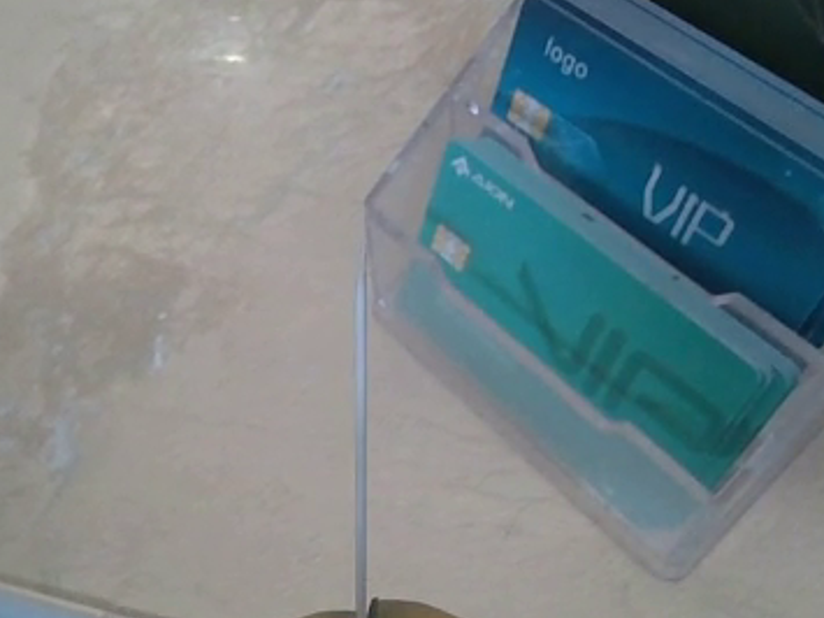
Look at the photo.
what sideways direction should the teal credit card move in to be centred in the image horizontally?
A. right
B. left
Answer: B.
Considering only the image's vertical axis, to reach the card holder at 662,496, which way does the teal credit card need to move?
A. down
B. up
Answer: A.
